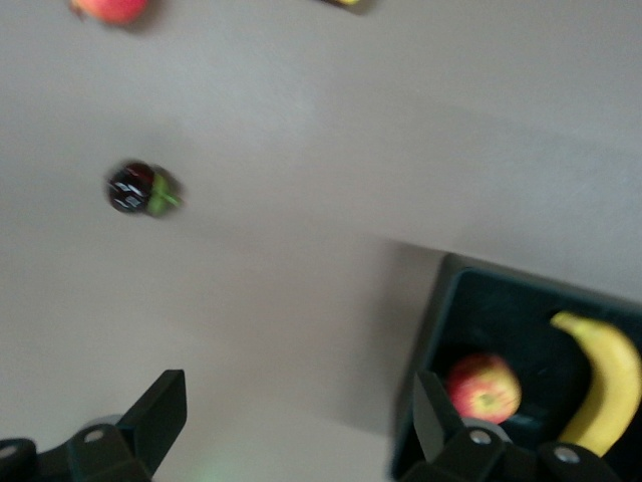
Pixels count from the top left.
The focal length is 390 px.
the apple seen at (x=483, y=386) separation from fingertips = 0.302 m
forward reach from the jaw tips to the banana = 0.243 m
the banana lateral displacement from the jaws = 0.317 m to the right
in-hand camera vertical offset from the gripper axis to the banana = 0.139 m down
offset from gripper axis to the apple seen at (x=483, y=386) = 0.173 m to the right and 0.103 m down
